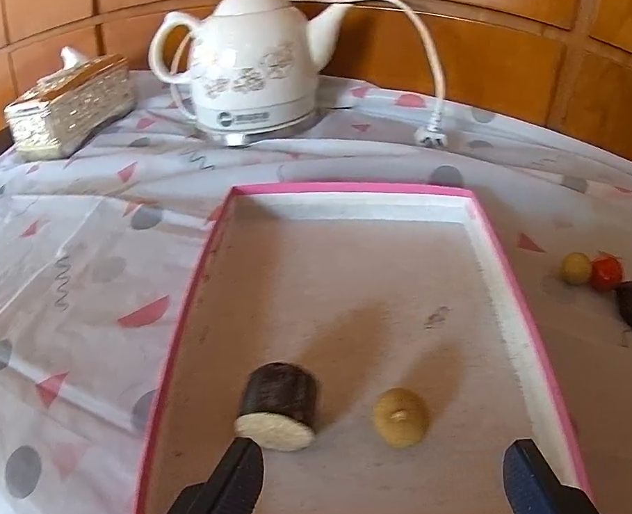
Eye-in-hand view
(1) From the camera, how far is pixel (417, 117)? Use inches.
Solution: 19.6 inches or so.
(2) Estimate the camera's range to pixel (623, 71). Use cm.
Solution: 38.0 centimetres.
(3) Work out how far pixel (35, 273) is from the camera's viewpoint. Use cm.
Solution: I'd say 31.2 centimetres.
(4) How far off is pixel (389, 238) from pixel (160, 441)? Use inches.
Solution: 8.2 inches
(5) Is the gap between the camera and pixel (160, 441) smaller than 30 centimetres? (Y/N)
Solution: Y.
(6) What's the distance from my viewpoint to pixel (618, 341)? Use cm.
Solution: 23.8 centimetres, roughly.
